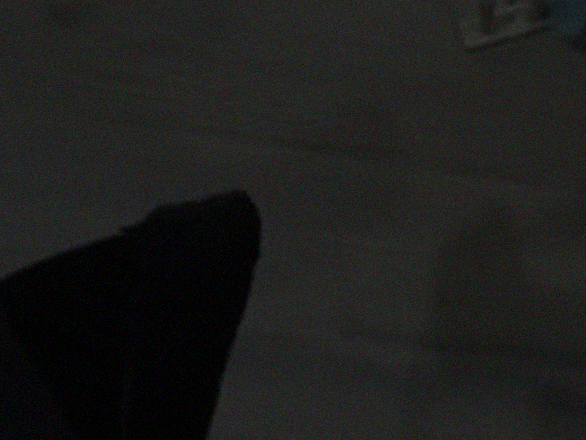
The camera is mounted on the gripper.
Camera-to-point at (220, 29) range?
0.541 metres or so.
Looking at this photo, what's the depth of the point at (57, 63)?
The camera is 0.556 metres from the point at (57, 63).
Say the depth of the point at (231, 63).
That's 0.540 metres.
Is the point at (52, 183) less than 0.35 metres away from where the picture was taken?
No.
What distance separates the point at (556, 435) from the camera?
0.508 metres, roughly.
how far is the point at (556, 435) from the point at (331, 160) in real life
Roughly 0.179 metres.
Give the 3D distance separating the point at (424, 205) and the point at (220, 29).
Roughly 0.140 metres.
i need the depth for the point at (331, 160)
Depth: 0.530 metres.
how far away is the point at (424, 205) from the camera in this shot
Looks like 0.521 metres.
